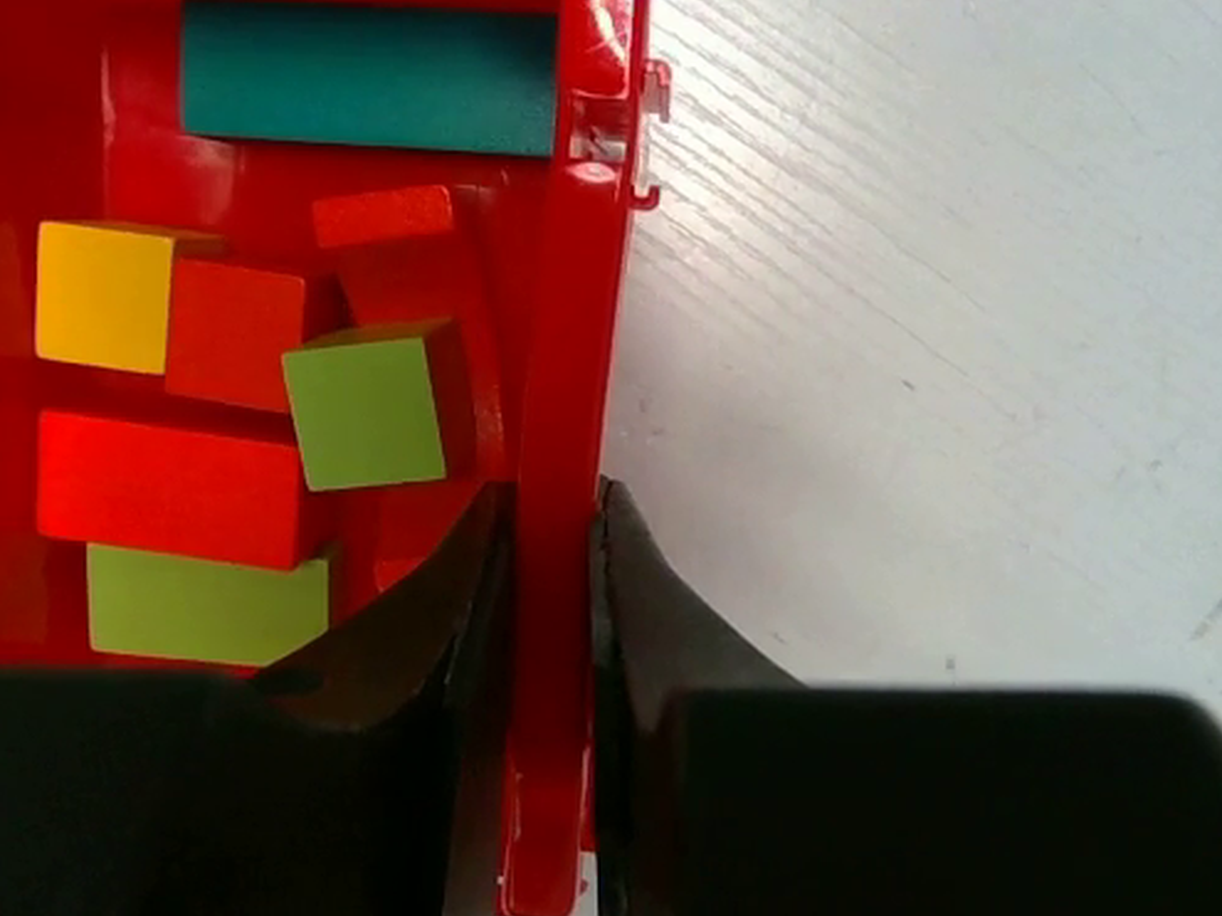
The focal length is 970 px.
A guess about which side of the red bar at (169, 490) the green cube at (366, 411) is on turned out correct. Which side was guessed, left or right?
A. right
B. left
A

Suppose someone mistakenly exchanged the positions of the red bar at (169, 490) and the green cube at (366, 411). Would the green cube at (366, 411) end up on the right or left of the red bar at (169, 490) from this camera's view?
A. right
B. left
B

If a hook dragged the green bar at (208, 608) horizontally until it reached the nearer side edge of the picture, would it move right or left?
A. right
B. left
B

